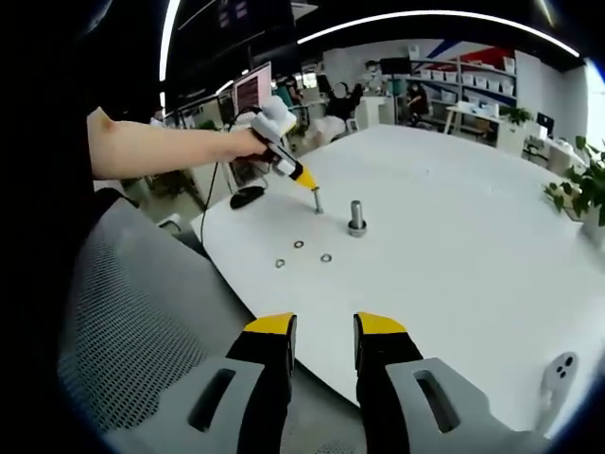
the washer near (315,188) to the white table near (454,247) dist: 0.305 m
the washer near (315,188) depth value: 0.421 m
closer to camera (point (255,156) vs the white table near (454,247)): the white table near (454,247)
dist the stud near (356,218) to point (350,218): 0.064 m
